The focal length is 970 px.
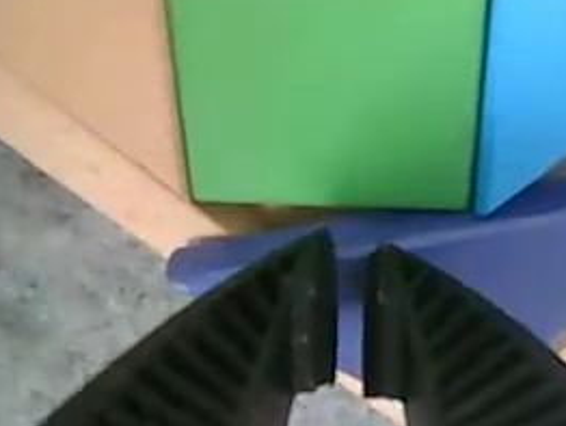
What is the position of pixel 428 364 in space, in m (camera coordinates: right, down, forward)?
(0.015, 0.016, 0.104)

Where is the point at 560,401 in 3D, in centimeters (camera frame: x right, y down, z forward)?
(2.7, 1.9, 9.6)

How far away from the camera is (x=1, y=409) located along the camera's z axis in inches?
6.78

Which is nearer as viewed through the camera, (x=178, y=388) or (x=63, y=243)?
(x=178, y=388)

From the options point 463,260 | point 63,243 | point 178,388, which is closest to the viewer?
point 178,388

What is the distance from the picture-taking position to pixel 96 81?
11.7 centimetres

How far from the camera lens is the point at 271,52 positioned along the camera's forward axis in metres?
0.110

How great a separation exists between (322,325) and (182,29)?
0.125ft

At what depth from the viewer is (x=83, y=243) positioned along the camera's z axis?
0.147 meters

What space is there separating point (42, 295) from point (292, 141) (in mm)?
57

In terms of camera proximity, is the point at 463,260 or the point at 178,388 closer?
the point at 178,388

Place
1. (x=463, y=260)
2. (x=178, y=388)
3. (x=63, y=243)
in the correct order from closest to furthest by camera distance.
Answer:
(x=178, y=388), (x=463, y=260), (x=63, y=243)

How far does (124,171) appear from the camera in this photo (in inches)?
4.92

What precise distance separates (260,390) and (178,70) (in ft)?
0.122

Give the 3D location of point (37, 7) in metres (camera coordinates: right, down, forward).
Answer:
(-0.027, -0.023, 0.112)

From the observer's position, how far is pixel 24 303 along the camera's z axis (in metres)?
0.156

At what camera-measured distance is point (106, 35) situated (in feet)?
0.371

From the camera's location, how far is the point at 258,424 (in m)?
0.102

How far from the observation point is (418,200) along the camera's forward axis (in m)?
0.120

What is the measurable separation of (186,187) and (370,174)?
0.024 meters

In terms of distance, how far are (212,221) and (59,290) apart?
3.7 cm

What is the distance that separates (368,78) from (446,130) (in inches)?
0.45
